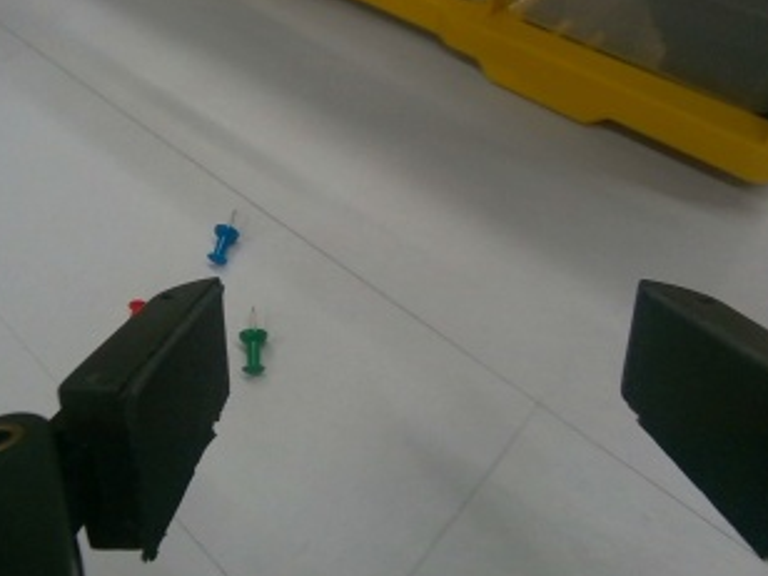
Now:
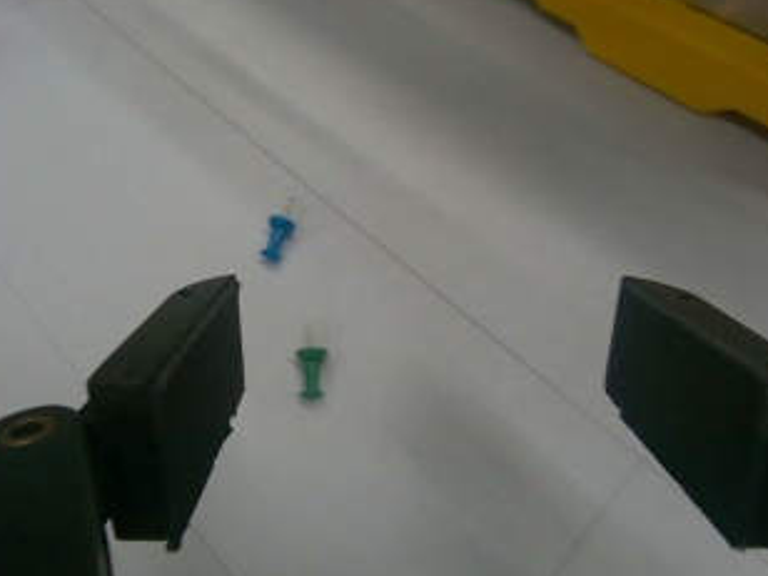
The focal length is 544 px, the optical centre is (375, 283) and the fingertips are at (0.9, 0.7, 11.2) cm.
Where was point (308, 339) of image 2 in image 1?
[250, 323]
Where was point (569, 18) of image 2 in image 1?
[473, 54]
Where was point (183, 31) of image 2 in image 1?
[137, 79]
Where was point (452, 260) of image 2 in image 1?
[377, 254]
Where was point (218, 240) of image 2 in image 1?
[168, 249]
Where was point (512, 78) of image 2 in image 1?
[425, 104]
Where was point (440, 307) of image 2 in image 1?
[366, 293]
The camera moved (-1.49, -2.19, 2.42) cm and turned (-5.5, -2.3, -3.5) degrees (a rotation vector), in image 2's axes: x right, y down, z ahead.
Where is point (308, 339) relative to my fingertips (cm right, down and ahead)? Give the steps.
Match in image 1: (250, 323)
Lens distortion: small
Corrected for the turn = (250, 323) rotated by (5.5, 2.3, 3.5) degrees = (272, 264)
Disparity in y = 264 - 339 = -75 px
Pixels from centre = 264 - 283 = -19 px
Depth = (focal length * move down - pixels from centre * move ahead) / disparity = (544 * (-2.19) - (-19) * 2.42) / (-75) = (-1191.36 - (-45.98)) / (-75) = -1145.38 / (-75) = 15.3 cm
Right of the camera = (x - centre x) * depth / focal length = (308 - 375) * 15.3 / 544 = -1.9 cm
Down from the camera = (y - centre y) * depth / focal length = (339 - 283) * 15.3 / 544 = 1.6 cm
From the fingertips = (right, down, depth) - fingertips = (-1.9, 1.6, 15.3) - (0.9, 0.7, 11.2) = (-2.8, 0.9, 4.1) cm
Would the fingertips close on that exact spot? no
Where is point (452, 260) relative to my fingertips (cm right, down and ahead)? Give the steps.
Match in image 1: (377, 254)
Lens distortion: small
Corrected for the turn = (377, 254) rotated by (5.5, 2.3, 3.5) degrees = (402, 202)
Disparity in y = 202 - 260 = -58 px
Pixels from centre = 202 - 283 = -81 px
Depth = (focal length * move down - pixels from centre * move ahead) / disparity = (544 * (-2.19) - (-81) * 2.42) / (-58) = (-1191.36 - (-196.02)) / (-58) = -995.34 / (-58) = 17.2 cm
Right of the camera = (x - centre x) * depth / focal length = (452 - 375) * 17.2 / 544 = 2.4 cm
Down from the camera = (y - centre y) * depth / focal length = (260 - 283) * 17.2 / 544 = -0.7 cm
From the fingertips = (right, down, depth) - fingertips = (2.4, -0.7, 17.2) - (0.9, 0.7, 11.2) = (1.5, -1.4, 6.0) cm
Would the fingertips close on that exact spot? no
